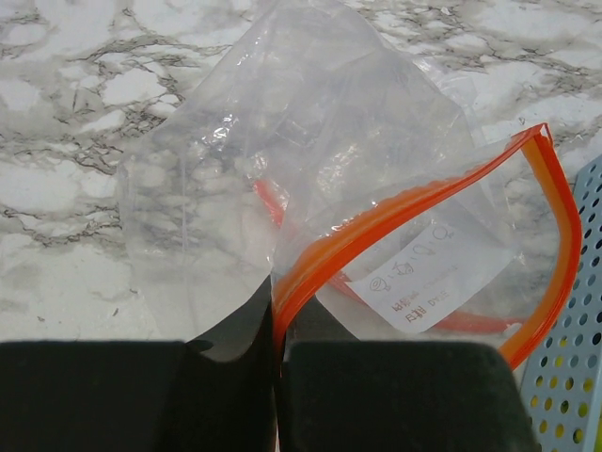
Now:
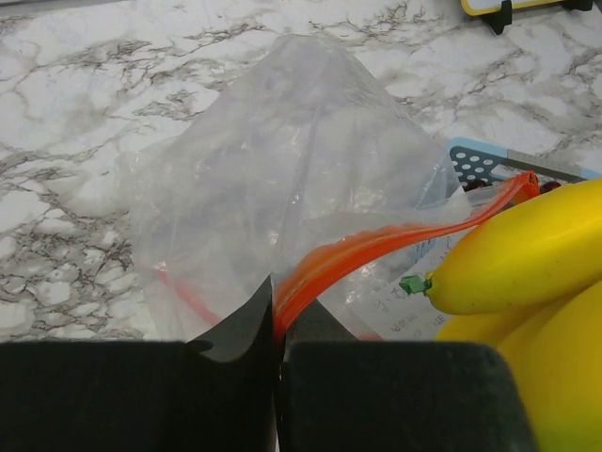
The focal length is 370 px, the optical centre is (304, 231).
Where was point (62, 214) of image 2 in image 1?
[176, 100]
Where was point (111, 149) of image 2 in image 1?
[240, 50]
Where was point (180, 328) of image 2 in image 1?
[269, 247]
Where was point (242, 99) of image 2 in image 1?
[389, 29]
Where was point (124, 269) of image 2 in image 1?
[224, 171]
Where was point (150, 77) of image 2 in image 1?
out of view
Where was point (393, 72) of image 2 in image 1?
[569, 37]
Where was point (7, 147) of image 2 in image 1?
[142, 27]
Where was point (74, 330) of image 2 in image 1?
[157, 219]
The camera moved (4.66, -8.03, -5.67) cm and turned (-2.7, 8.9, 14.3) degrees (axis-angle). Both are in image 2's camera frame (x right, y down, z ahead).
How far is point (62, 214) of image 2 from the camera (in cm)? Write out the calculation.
Same point in image 1: (176, 100)
Lens distortion: small
Corrected for the turn = (176, 100) rotated by (2.7, -8.9, -14.3) degrees = (71, 116)
Shift in y = 116 − 214 = -98 px
Pixels from centre = 116 − 231 = -115 px
Depth = (focal length × move down − pixels from centre × move ahead) / shift = (370 × (-8.03) − (-115) × (-5.67)) / (-98) = (-2971.1 − 652.05) / (-98) = -3623.15 / (-98) = 37.0 cm
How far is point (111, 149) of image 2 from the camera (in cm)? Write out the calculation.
Same point in image 1: (240, 50)
Lens distortion: small
Corrected for the turn = (240, 50) rotated by (2.7, -8.9, -14.3) degrees = (128, 49)
Shift in y = 49 − 149 = -100 px
Pixels from centre = 49 − 231 = -182 px
Depth = (focal length × move down − pixels from centre × move ahead) / shift = (370 × (-8.03) − (-182) × (-5.67)) / (-100) = (-2971.1 − 1031.94) / (-100) = -4003.04 / (-100) = 40.0 cm
